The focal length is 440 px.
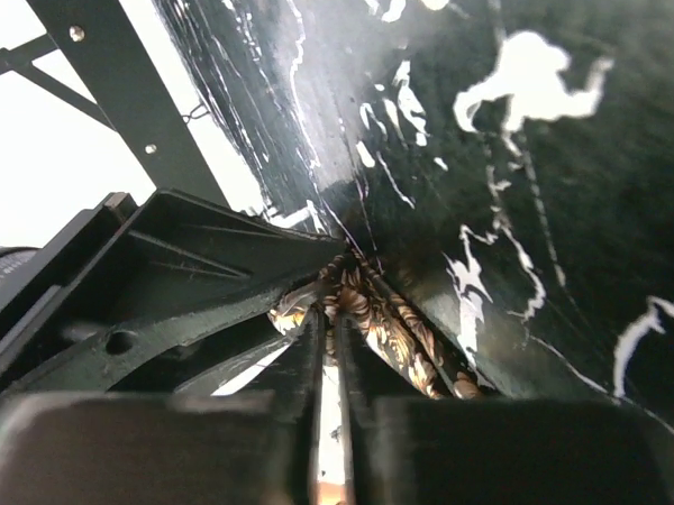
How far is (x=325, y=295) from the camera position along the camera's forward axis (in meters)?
0.15

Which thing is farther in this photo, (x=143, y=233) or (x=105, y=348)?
(x=143, y=233)

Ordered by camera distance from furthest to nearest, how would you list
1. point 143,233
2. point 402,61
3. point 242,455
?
point 143,233, point 402,61, point 242,455

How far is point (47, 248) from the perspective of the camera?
6.22 inches

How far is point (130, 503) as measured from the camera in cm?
2.9

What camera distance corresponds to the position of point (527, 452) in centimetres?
3.2

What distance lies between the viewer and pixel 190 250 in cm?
16.1

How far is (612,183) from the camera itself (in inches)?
1.73

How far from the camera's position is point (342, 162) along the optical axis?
0.389 feet

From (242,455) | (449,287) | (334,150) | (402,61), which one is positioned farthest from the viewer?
(334,150)

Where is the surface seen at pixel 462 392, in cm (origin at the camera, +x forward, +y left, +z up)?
(11.2, -3.2, -3.6)

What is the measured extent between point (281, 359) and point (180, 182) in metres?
0.34

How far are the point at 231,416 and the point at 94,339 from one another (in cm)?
11.7

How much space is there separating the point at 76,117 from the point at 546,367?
362 millimetres

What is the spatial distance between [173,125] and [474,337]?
0.34 meters

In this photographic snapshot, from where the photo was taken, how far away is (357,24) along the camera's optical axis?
0.07 meters

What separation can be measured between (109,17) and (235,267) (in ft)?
0.81

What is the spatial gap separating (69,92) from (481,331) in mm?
341

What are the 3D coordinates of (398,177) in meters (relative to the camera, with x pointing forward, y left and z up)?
(0.091, -0.013, 0.015)

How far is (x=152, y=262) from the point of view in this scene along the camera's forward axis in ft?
0.54

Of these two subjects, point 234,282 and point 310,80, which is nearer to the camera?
point 310,80

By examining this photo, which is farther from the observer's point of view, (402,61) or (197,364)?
(197,364)

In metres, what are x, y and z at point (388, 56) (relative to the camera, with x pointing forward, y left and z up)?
(0.069, -0.008, 0.031)
